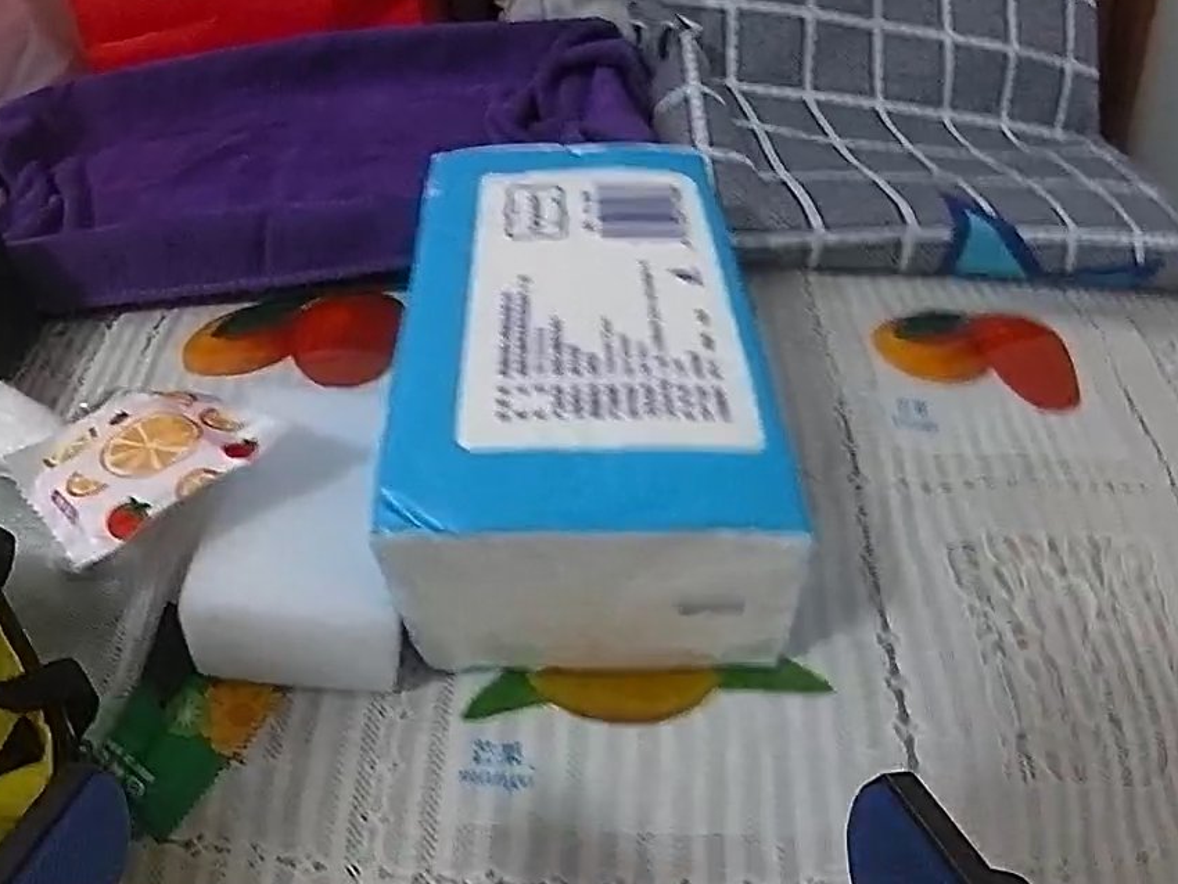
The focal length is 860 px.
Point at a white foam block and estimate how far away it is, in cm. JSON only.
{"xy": [288, 596], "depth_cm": 18.5}
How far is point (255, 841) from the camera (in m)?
0.181
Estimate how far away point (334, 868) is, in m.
0.176
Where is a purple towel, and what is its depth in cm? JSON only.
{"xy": [258, 165], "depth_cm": 37.8}
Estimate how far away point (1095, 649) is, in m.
0.188
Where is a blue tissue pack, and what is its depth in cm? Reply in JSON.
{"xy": [589, 484], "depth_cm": 16.5}
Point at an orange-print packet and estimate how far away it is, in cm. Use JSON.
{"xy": [135, 453], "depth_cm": 20.2}
